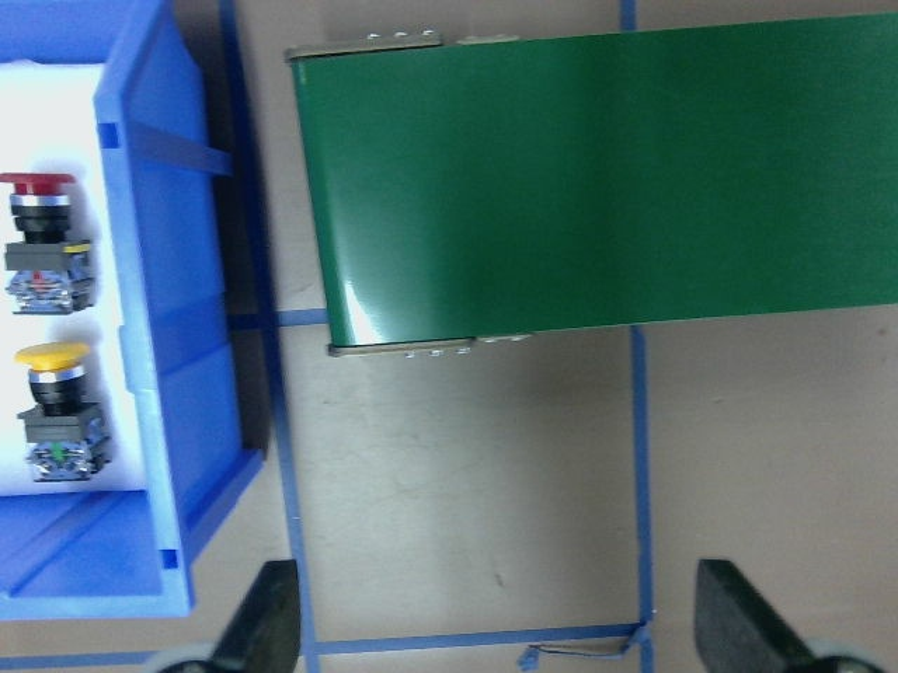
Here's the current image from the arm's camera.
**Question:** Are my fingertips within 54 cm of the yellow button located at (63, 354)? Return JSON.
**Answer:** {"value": true}

